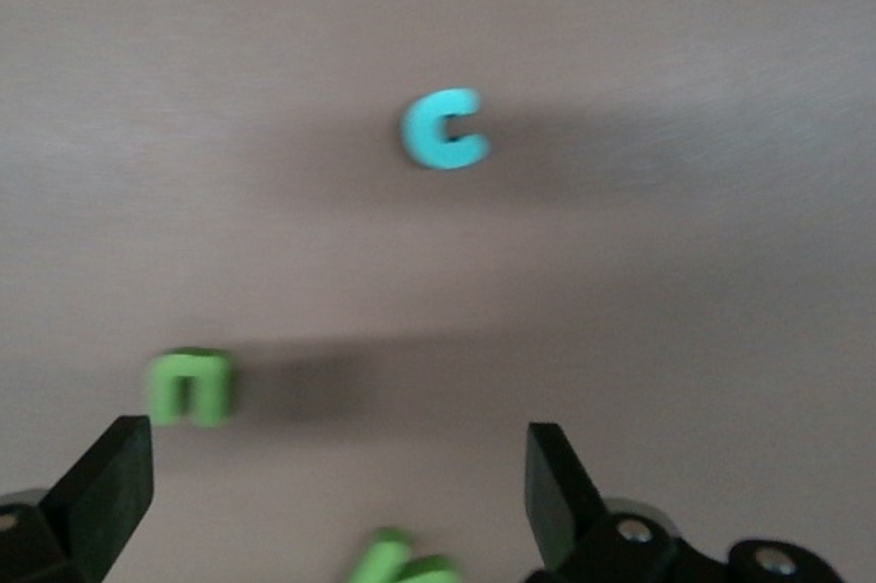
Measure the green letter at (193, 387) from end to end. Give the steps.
Physical size: about 2.9 cm
Edges: (147, 387), (234, 387)
Apparent size = 234 - 147 = 87 px
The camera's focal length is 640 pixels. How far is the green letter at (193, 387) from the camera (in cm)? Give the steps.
Depth = focal length * physical size / apparent size = 640 * 2.9 / 87 = 21.3 cm
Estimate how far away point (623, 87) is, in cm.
20.9
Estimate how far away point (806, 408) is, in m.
0.224
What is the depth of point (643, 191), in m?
0.213
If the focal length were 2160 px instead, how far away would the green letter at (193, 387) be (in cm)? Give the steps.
Depth = focal length * physical size / apparent size = 2160 * 2.9 / 87 = 72.0 cm
